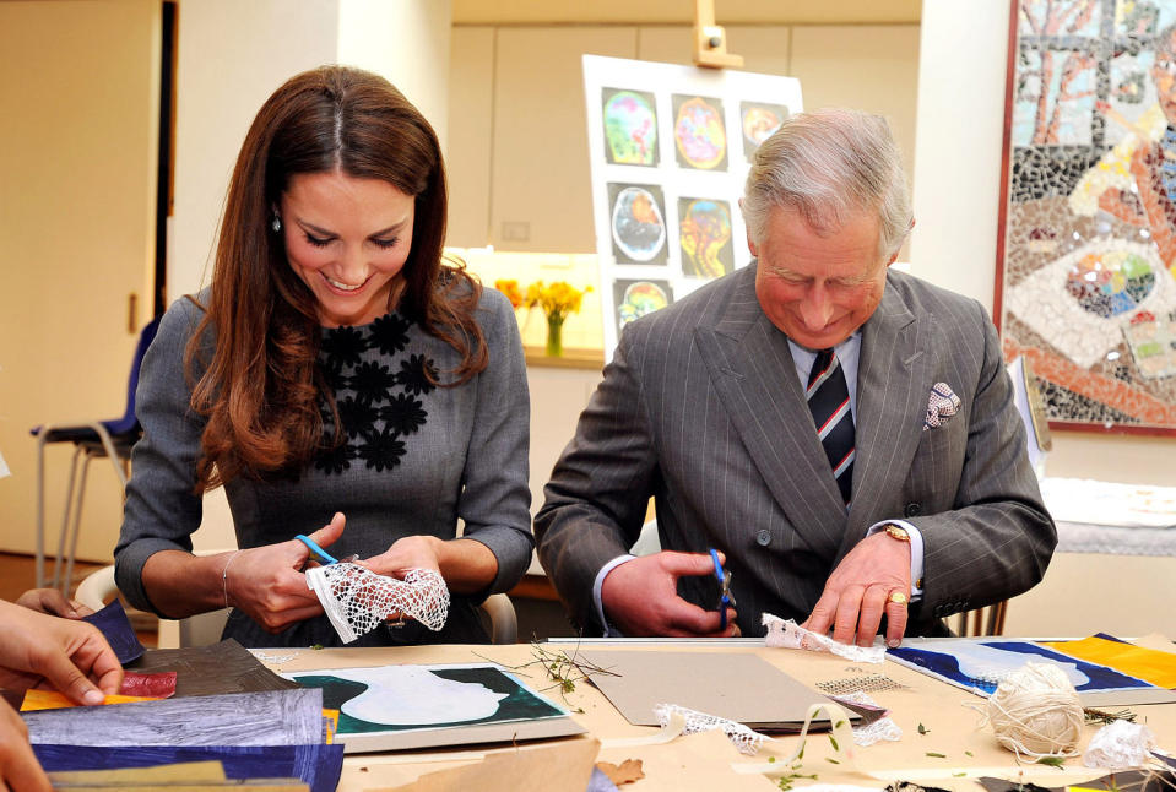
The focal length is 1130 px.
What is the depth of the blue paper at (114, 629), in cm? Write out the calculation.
Opposite edges: (93, 612), (136, 664)
True size ~ 6.9 cm
Size in pixels = sqrt((136 - 93)**2 + (664 - 612)**2) = 67 px
Depth = focal length * true size / size in pixels = 1130 * 6.9 / 67 = 116.4 cm
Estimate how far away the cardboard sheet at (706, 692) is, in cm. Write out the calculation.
Opposite edges: (595, 687), (826, 696)
True size ~ 23.5 cm
Size in pixels = sqrt((826 - 595)**2 + (696 - 687)**2) = 231 px
Depth = focal length * true size / size in pixels = 1130 * 23.5 / 231 = 115.0 cm
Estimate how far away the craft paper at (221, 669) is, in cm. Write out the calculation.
Opposite edges: (128, 669), (295, 686)
True size ~ 16.6 cm
Size in pixels = sqrt((295 - 128)**2 + (686 - 669)**2) = 168 px
Depth = focal length * true size / size in pixels = 1130 * 16.6 / 168 = 111.7 cm
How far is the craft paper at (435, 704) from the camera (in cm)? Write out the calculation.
Opposite edges: (289, 676), (584, 730)
True size ~ 27.5 cm
Size in pixels = sqrt((584 - 289)**2 + (730 - 676)**2) = 300 px
Depth = focal length * true size / size in pixels = 1130 * 27.5 / 300 = 103.6 cm
